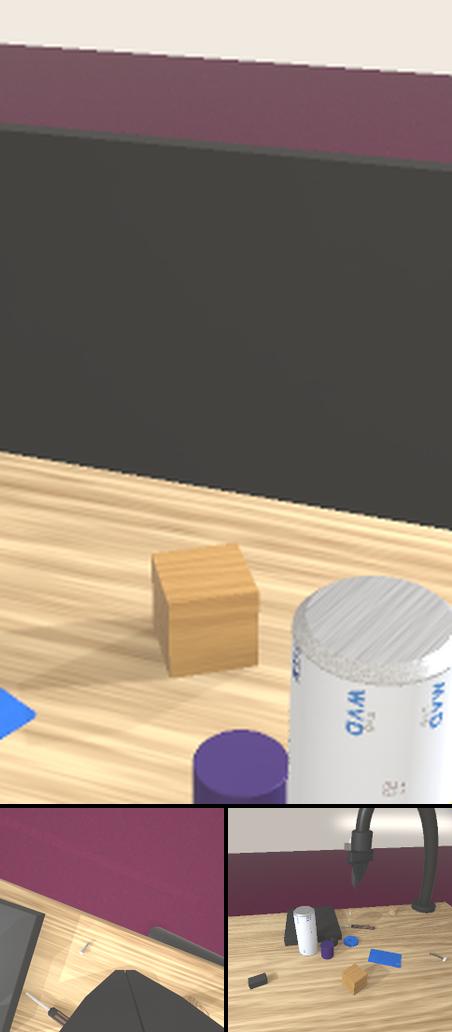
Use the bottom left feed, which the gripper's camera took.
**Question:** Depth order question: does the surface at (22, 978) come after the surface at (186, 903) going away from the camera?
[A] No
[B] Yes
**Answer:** A

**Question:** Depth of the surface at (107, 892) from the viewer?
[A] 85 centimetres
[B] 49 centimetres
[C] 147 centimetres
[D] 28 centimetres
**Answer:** A

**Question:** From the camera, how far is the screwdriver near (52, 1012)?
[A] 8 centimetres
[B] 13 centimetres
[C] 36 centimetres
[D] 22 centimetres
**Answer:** D

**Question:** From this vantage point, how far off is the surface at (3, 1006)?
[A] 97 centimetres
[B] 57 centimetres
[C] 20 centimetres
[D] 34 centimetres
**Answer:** C

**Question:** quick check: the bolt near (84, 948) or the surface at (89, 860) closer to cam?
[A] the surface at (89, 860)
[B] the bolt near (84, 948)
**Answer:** B

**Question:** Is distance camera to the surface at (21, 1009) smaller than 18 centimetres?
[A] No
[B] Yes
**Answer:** A

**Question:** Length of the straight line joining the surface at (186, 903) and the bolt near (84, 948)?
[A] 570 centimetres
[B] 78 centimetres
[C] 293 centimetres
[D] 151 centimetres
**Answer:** B

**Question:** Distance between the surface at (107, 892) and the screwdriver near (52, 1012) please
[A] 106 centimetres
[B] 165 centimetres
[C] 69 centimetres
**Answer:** C

